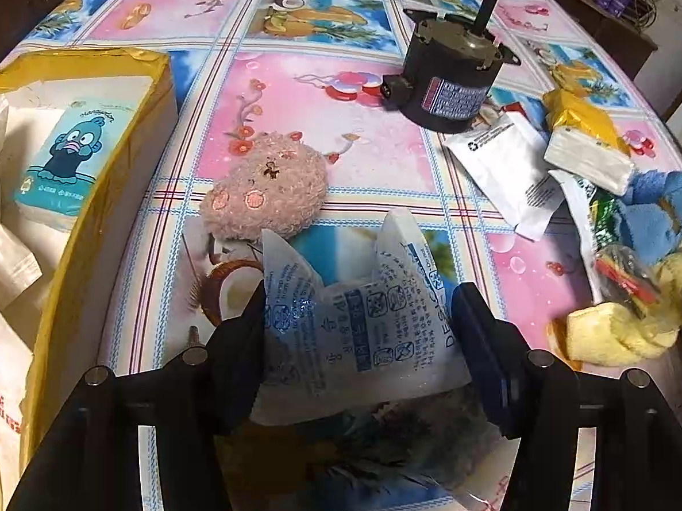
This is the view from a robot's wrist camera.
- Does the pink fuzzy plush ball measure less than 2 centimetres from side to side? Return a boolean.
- False
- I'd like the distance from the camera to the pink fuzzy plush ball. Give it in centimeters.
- Around 13.6 centimetres
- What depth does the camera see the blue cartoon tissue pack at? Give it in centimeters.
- Around 13.3 centimetres
